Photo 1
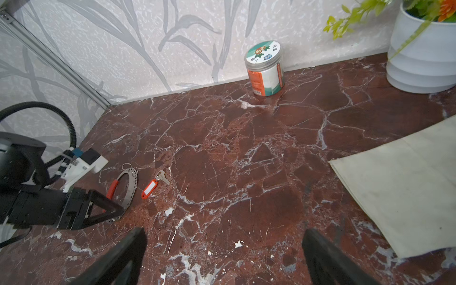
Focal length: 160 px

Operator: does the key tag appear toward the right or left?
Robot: Left
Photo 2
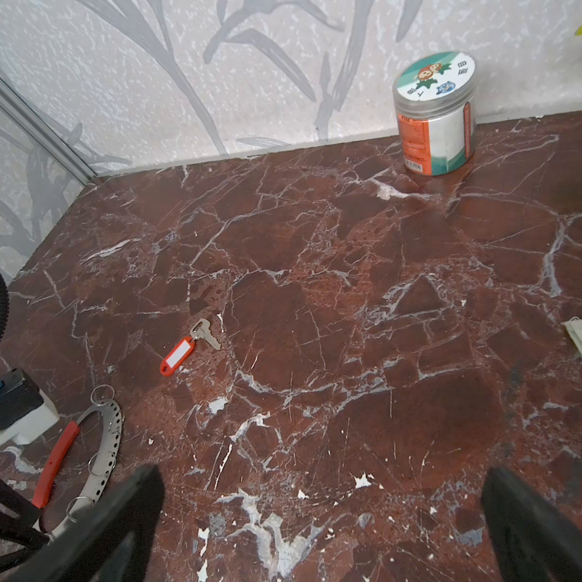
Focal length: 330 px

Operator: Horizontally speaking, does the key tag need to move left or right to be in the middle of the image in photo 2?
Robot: Right
